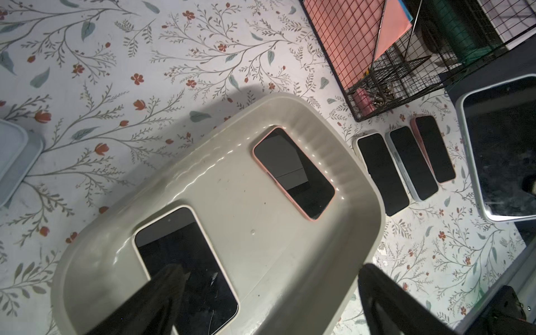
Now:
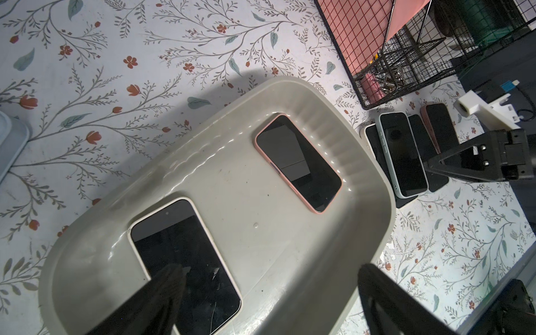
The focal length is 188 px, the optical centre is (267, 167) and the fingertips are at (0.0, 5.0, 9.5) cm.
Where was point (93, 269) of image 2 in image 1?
[98, 273]
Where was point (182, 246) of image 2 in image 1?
[183, 252]
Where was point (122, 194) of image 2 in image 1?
[128, 203]
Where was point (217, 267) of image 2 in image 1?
[215, 272]
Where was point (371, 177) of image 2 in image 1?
[362, 185]
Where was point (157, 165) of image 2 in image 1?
[161, 176]
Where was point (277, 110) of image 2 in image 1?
[274, 122]
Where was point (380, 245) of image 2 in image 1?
[370, 250]
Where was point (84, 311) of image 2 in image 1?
[90, 313]
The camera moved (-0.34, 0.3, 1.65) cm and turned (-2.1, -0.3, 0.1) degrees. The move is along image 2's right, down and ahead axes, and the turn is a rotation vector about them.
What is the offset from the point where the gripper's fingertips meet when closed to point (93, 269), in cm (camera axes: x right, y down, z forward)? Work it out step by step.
In image 1: (98, 273)
Lens distortion: small, but non-square pixels can throw off triangulation
Depth ≈ 19.0 cm
Right of the camera ≈ -17.7 cm
Down from the camera ≈ 9.7 cm
Offset = (right, down, depth) − fingertips = (-17.7, 9.7, 19.0) − (0.0, 5.0, 9.5) = (-17.7, 4.7, 9.5) cm
Between the fingers? no
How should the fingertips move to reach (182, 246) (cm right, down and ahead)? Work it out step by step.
In image 1: (183, 252)
Lens distortion: small
With the camera's turn undone = (183, 252) rotated by (2.1, 0.3, -0.1) degrees = (186, 244)
Shift in x = 186 − 182 = 4 px, too small to triangulate
Depth ≈ 22.2 cm
Right of the camera ≈ -10.0 cm
Down from the camera ≈ 8.8 cm
Offset = (right, down, depth) − fingertips = (-10.0, 8.8, 22.2) − (0.0, 5.0, 9.5) = (-10.0, 3.8, 12.7) cm
Between the fingers? no
